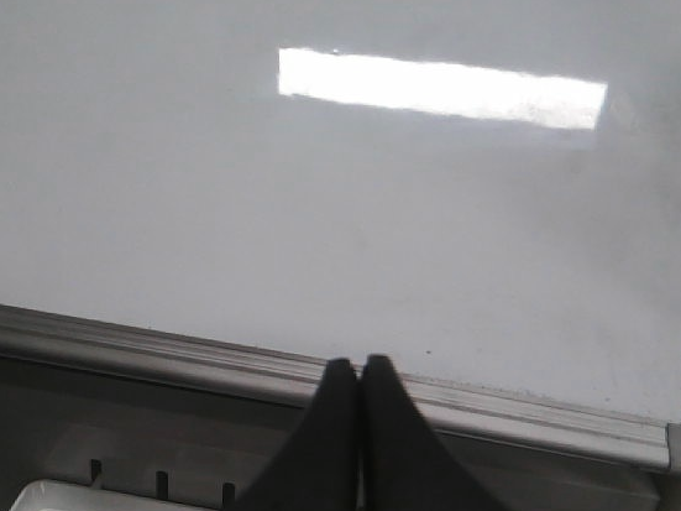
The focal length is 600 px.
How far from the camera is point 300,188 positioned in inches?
11.27

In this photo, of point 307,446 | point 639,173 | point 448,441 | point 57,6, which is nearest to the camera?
point 307,446

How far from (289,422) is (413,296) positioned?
8.1 centimetres

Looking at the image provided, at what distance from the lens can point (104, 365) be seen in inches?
10.50

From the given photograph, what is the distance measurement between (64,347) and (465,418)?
174 millimetres

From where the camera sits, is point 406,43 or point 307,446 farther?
point 406,43

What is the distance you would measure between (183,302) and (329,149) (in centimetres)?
9.8

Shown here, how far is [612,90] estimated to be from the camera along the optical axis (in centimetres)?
29.4

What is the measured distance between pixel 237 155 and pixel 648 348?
207mm

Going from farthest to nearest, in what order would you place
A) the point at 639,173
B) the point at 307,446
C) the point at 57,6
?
the point at 57,6 > the point at 639,173 > the point at 307,446

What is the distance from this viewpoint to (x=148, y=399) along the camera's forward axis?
0.956 ft

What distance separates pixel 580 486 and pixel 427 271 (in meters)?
0.12

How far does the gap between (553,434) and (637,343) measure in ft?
0.19

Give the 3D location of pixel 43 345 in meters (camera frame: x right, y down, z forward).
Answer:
(-0.127, 0.039, 0.268)

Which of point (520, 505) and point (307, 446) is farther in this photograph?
point (520, 505)

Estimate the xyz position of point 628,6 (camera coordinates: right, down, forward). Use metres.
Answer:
(0.147, -0.126, 0.303)

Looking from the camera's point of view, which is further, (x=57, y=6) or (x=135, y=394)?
(x=57, y=6)

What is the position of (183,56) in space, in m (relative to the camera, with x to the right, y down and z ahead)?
(-0.078, -0.099, 0.303)

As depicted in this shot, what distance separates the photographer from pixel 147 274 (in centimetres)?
27.9

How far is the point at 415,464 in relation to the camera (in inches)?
3.05

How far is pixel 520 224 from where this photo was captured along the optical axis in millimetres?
280

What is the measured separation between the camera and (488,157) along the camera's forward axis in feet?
0.94

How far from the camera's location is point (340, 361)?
0.365 ft
